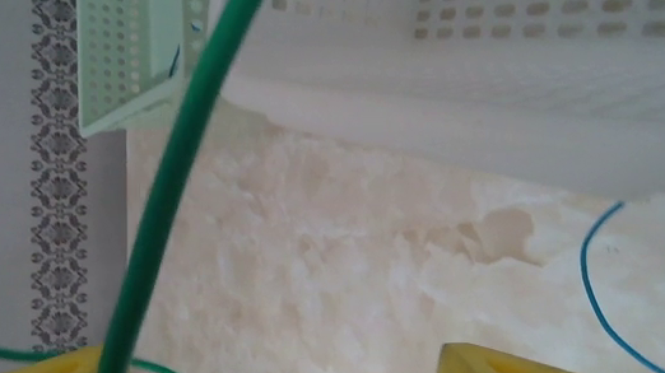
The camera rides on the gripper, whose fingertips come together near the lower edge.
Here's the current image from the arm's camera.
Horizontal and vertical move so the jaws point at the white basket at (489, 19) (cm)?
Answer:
Right: 9.9 cm and up: 3.7 cm.
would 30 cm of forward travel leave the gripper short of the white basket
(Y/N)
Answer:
N.
